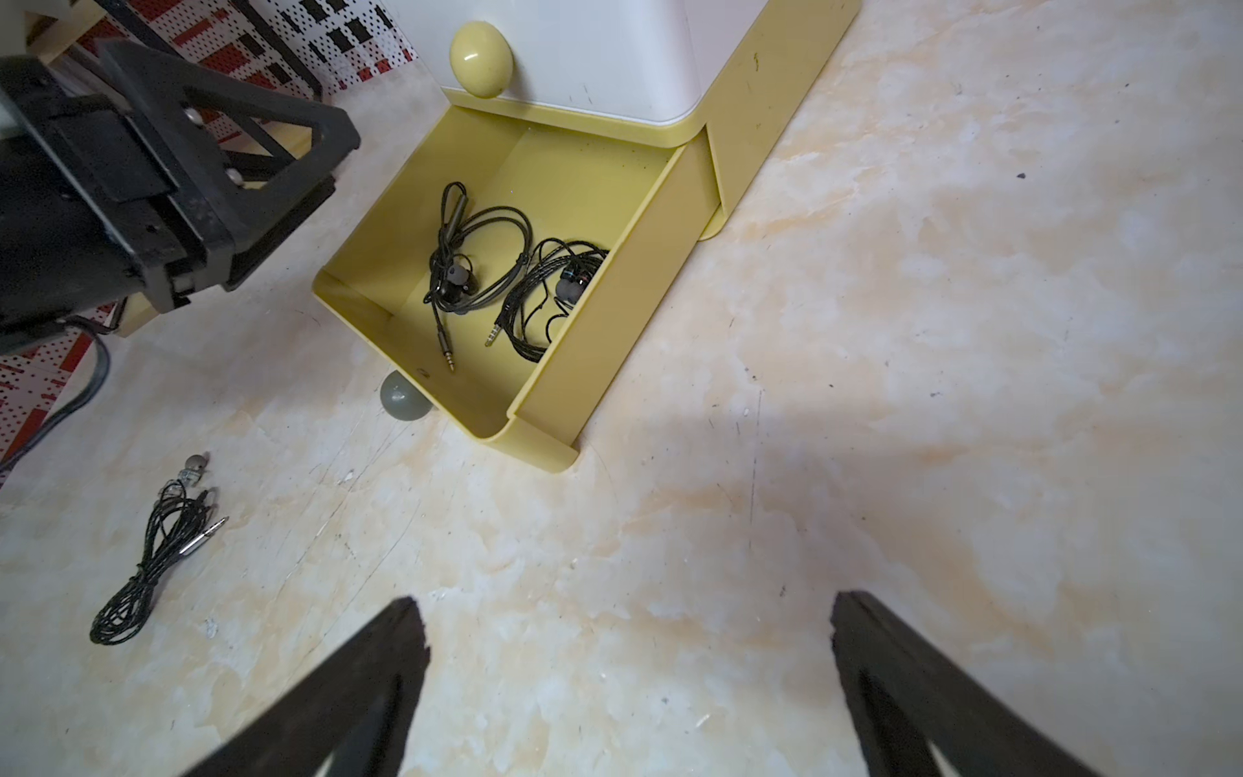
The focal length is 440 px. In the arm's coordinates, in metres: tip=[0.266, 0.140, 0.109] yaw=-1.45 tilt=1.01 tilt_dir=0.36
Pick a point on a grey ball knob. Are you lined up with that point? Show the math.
Grey ball knob: at (403, 400)
Going straight down, the gripper lands at: (713, 636)
Error right in the picture: about -0.156 m
Error up in the picture: about 0.106 m
Picture right, in the arm's axes = (cos(yaw), sin(yaw)) = (cos(-1.45), sin(-1.45)) = (0.121, -0.993)
Picture up, in the arm's axes = (-sin(yaw), cos(yaw)) = (0.993, 0.121)
Move = error right * picture right + error up * picture up = -0.156 * (0.121, -0.993) + 0.106 * (0.993, 0.121) = (0.086, 0.168) m
New position = tip + move = (0.266, 0.140) + (0.086, 0.168) = (0.352, 0.308) m
Distance to move = sqrt(0.086^2 + 0.168^2) = 0.189 m
Lined up (within 0.02 m)? 0.189 >= 0.02, so no
